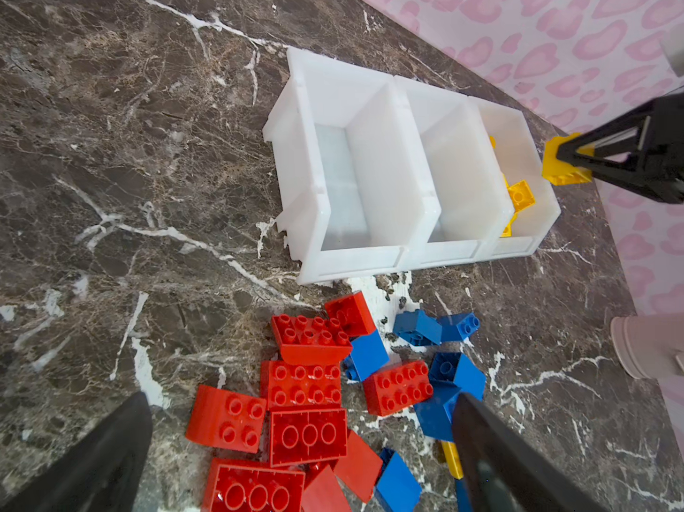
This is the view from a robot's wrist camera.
The blue lego at column 399, row 491 closer than 160 millimeters to the fingertips? Yes or no?
No.
Left of the end effector or right of it, where's the blue brick at column 418, row 327? Tell me briefly.
Right, I think.
Camera-to-blue brick at column 418, row 327 range, in millimetres? Answer in a sentence.
I'd say 298 millimeters.
